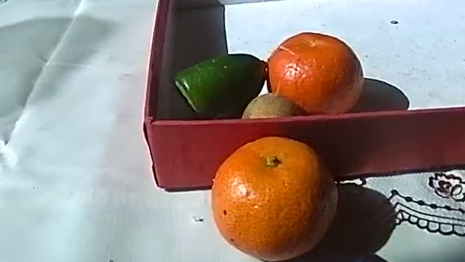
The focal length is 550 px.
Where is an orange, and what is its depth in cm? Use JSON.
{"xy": [275, 195], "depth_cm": 16.9}
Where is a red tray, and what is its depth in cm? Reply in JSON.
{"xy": [453, 136], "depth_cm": 19.7}
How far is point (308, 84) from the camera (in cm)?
22.5
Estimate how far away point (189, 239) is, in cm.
19.9
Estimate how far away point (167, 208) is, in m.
0.21
